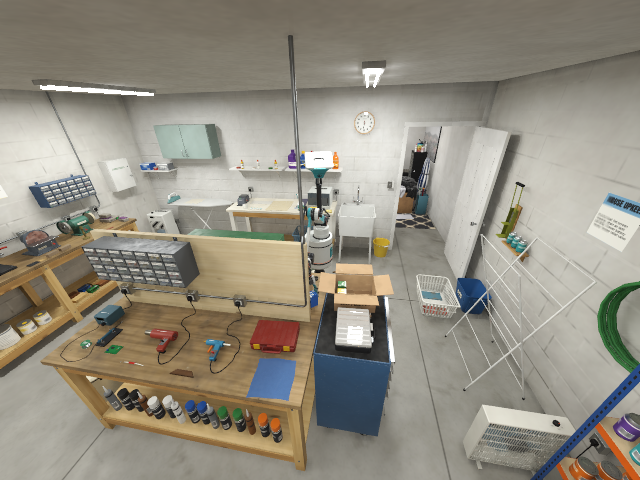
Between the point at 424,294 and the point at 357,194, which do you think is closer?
the point at 424,294

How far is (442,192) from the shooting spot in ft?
16.196

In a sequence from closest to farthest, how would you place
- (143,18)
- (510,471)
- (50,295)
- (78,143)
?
(143,18)
(510,471)
(50,295)
(78,143)

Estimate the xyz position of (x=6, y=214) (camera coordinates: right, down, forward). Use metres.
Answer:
(-3.570, -0.290, 2.751)

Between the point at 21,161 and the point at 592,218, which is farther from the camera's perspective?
the point at 21,161

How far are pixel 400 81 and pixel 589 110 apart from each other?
1769 mm

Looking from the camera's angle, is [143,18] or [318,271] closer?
[143,18]

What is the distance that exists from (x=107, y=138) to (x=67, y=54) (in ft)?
10.786

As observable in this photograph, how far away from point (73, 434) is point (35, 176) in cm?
297.7

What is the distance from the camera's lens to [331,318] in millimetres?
1727

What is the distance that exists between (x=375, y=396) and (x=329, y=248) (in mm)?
1353

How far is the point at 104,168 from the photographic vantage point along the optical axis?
368.3 cm

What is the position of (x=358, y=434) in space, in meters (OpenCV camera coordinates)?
(0.306, 1.544, 1.917)

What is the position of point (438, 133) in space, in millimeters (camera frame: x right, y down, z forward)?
(2633, -2366, 5367)

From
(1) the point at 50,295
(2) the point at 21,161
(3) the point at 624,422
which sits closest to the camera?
(3) the point at 624,422

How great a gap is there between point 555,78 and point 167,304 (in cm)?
387.4

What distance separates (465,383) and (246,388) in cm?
203.9

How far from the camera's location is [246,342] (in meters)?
1.658

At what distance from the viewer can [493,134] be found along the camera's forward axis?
282.3 cm

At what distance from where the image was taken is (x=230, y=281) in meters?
1.744

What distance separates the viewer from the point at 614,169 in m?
1.588

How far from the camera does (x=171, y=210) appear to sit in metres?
4.839

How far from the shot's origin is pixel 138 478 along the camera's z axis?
67.44 inches
